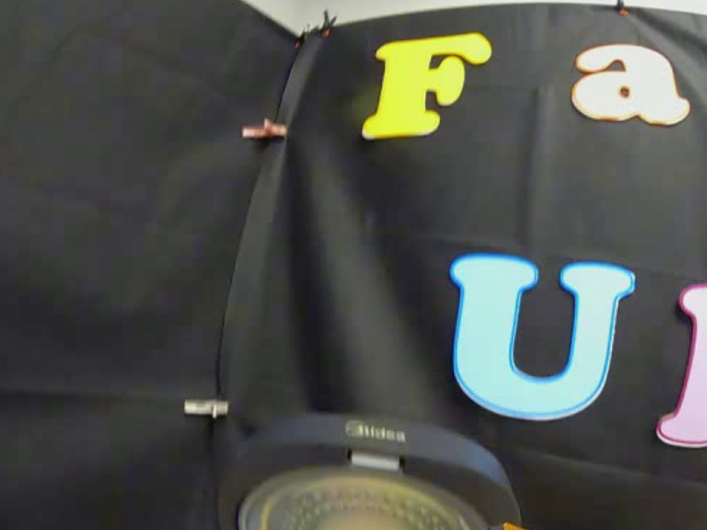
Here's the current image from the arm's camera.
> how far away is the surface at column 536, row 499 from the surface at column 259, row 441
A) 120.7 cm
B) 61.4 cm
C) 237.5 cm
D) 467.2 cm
B
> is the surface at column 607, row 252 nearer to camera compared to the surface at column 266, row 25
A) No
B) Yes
B
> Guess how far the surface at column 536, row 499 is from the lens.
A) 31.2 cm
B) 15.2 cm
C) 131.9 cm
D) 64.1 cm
D
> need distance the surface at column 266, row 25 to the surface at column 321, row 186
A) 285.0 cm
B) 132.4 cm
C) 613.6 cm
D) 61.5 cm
D
